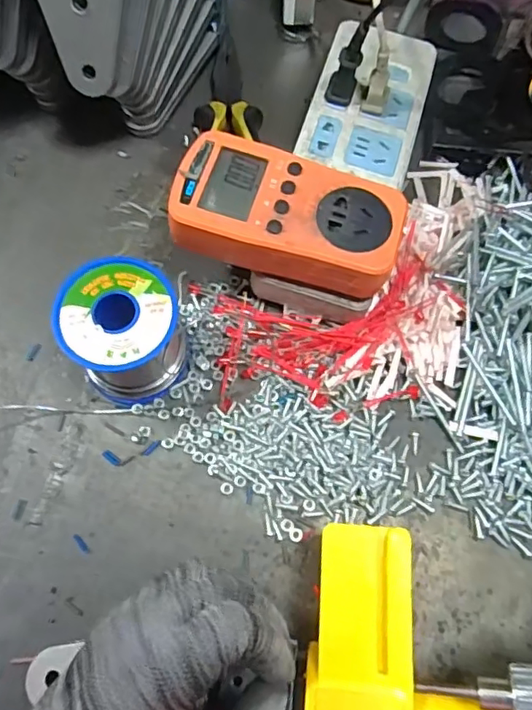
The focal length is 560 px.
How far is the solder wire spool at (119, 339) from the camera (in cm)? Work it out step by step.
Endpoints: (119, 256), (119, 403)
True size ~ 8.6 cm
Size in pixels = 403 - 256 = 147 px
Depth = focal length * true size / size in pixels = 560 * 8.6 / 147 = 32.8 cm
